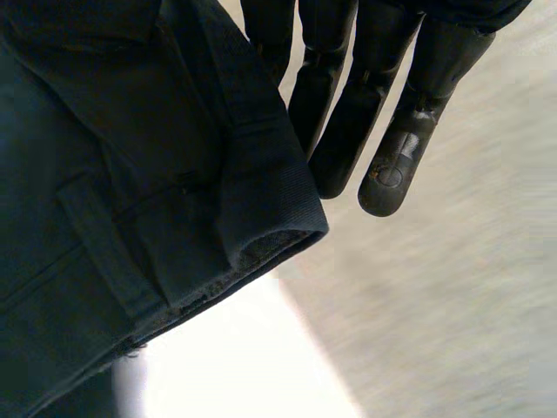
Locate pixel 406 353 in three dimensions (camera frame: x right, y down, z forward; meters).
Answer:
(0.224, 0.254, 0.585)

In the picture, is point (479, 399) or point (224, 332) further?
point (479, 399)

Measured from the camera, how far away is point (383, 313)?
0.596 metres

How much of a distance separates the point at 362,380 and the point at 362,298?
14.9 centimetres

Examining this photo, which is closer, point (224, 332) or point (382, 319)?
point (224, 332)

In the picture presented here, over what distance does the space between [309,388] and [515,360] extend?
0.325 metres

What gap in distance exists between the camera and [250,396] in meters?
0.414

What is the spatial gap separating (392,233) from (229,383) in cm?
35.4

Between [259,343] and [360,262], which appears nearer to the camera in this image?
[259,343]

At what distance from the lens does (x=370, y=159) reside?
0.593m

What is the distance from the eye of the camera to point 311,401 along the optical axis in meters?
0.507

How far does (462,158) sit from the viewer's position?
545 millimetres

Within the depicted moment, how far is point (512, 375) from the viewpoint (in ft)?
1.746

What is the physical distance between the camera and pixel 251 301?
53.7 cm

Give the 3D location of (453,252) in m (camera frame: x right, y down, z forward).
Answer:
(0.290, 0.075, 0.555)

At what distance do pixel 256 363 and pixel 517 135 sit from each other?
1.676 ft

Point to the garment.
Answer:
(130, 173)

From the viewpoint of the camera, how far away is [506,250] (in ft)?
1.735
